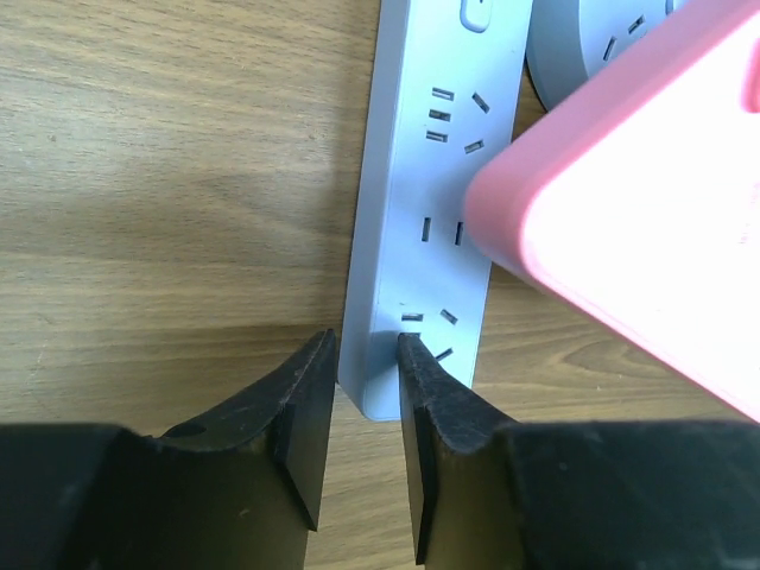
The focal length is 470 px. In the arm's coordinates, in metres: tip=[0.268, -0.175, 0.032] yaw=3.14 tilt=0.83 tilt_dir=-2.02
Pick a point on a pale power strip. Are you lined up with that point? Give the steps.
Pale power strip: pixel (434, 178)
Spot straight below the gripper: (365, 342)
Gap right in the picture ≈ 0.022 m
Gap up in the picture ≈ 0.051 m
Picture right, in the arm's axes = (cos(yaw), sin(yaw)) = (cos(3.14), sin(3.14)) = (-1.000, 0.002)
Picture up, in the arm's axes = (-sin(yaw), cos(yaw)) = (-0.002, -1.000)
Move = gap right × picture right + gap up × picture up = 0.022 × (-1.000, 0.002) + 0.051 × (-0.002, -1.000) = (-0.022, -0.051) m
New position = tip + move = (0.268, -0.175) + (-0.022, -0.051) = (0.246, -0.226) m
Distance to move = √((-0.022)² + (-0.051)²) = 0.056 m
Lined up (within 0.02 m)? 0.056 ≥ 0.02, so no
